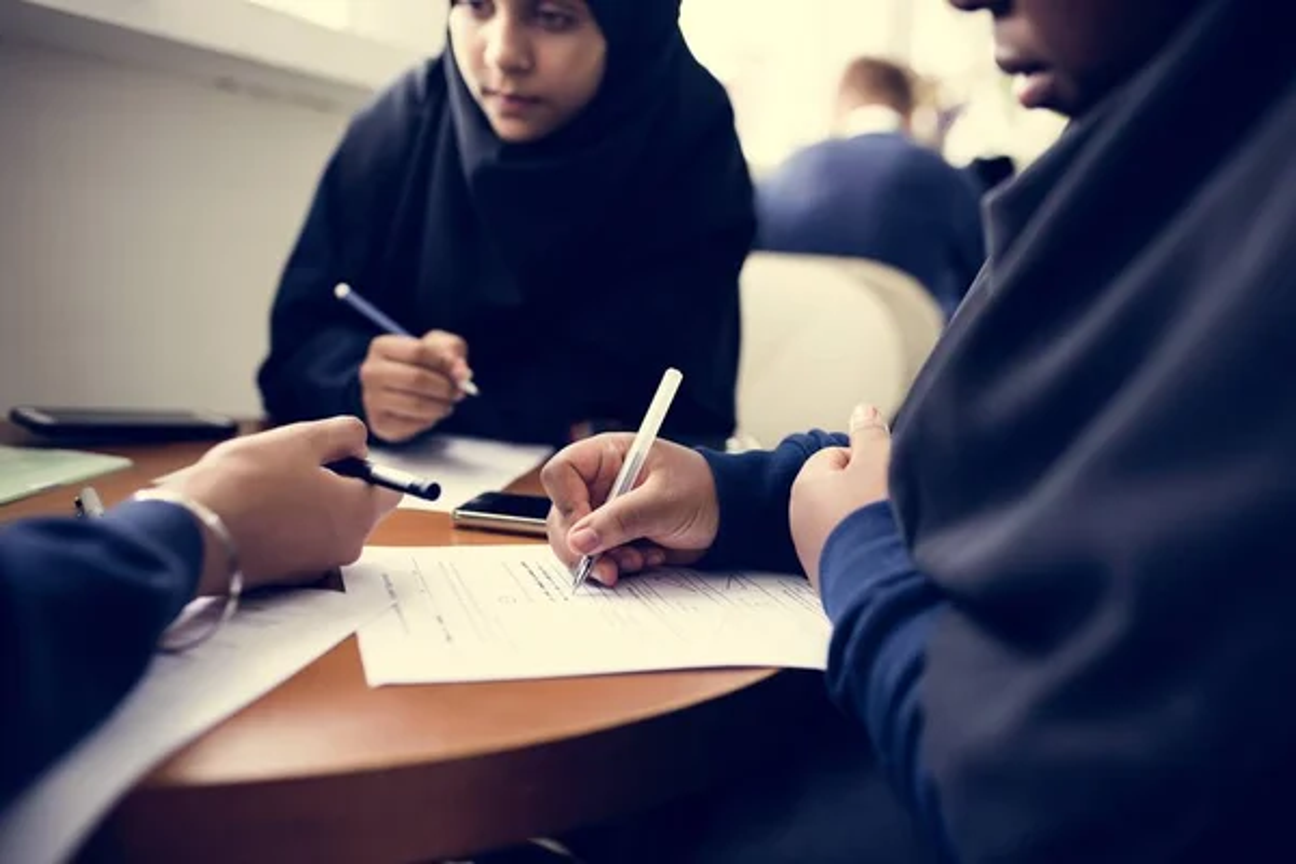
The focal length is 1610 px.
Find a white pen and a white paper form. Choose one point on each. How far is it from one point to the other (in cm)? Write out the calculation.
White pen: pixel (638, 452), depth ≈ 99.3 cm
White paper form: pixel (573, 627), depth ≈ 86.4 cm
Gap across the image ≈ 9.9 cm
Depth gap = 99.3 − 86.4 = 12.9 cm
Total distance = √(gap across the image² + depth gap²) = √(9.9² + 12.9²) = 16.3 cm
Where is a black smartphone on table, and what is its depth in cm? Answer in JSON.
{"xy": [124, 424], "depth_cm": 125.7}
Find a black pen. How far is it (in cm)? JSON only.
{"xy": [385, 478], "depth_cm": 93.6}
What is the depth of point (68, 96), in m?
1.493
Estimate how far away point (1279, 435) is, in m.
0.674
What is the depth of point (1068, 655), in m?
0.694
